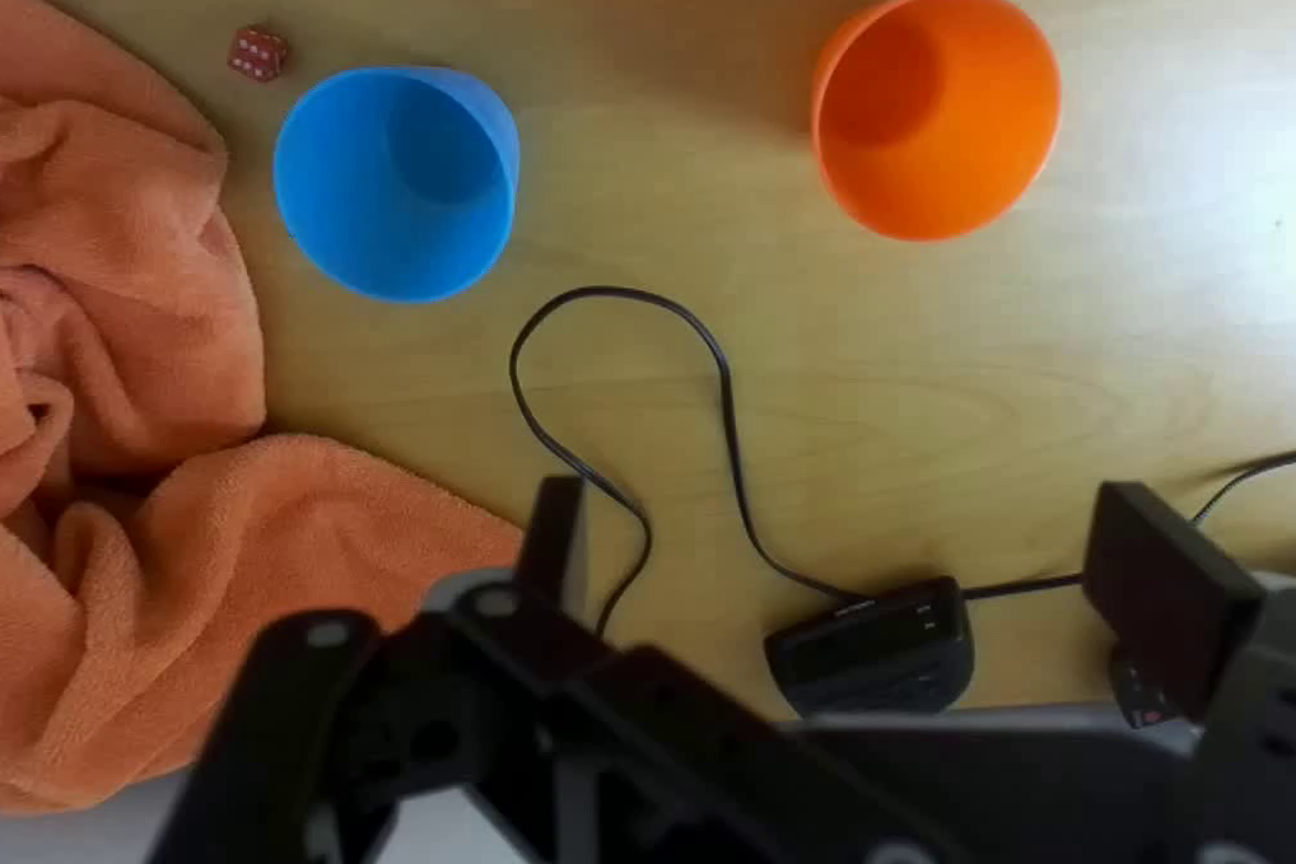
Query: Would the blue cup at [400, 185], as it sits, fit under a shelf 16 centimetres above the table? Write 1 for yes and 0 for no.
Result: 1
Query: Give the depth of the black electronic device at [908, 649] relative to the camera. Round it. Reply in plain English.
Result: In camera coordinates, the black electronic device at [908, 649] has a depth of 45 centimetres.
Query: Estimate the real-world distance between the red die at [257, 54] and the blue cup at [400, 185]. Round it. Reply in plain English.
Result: A string stretched from the red die at [257, 54] to the blue cup at [400, 185] would measure 7 centimetres.
